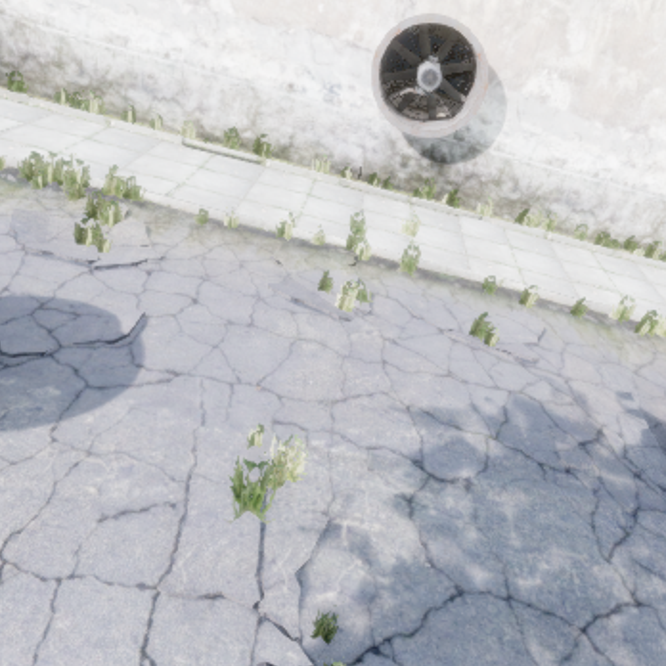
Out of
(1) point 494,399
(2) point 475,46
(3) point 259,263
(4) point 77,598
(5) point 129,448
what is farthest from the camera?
(2) point 475,46

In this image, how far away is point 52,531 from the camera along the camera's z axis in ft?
15.4

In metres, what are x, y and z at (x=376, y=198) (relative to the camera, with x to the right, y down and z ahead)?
(0.92, -2.75, 12.21)

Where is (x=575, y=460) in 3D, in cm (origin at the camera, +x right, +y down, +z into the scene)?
(264, 136, 640)

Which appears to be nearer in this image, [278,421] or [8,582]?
[8,582]

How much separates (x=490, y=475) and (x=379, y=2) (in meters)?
9.23

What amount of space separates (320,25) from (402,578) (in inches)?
404

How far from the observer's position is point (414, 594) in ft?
15.5

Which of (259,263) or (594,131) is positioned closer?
(259,263)

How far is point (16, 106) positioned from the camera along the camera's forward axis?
12048mm

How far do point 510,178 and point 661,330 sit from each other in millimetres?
4743

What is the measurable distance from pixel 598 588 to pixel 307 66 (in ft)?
34.3

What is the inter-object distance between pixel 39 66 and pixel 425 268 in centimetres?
875

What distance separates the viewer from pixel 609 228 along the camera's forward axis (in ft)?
42.2

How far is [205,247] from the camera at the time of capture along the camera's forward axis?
28.9 ft

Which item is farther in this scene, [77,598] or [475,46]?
[475,46]

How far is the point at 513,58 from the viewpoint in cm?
1132

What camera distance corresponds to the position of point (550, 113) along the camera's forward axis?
463 inches

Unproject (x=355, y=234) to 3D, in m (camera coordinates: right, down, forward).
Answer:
(0.39, -1.57, 9.58)

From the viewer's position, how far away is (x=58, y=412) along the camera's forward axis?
5.66 metres

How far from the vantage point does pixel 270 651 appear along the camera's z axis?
4155mm

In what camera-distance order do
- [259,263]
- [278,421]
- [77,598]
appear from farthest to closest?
[259,263]
[278,421]
[77,598]

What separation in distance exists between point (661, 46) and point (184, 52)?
9265mm
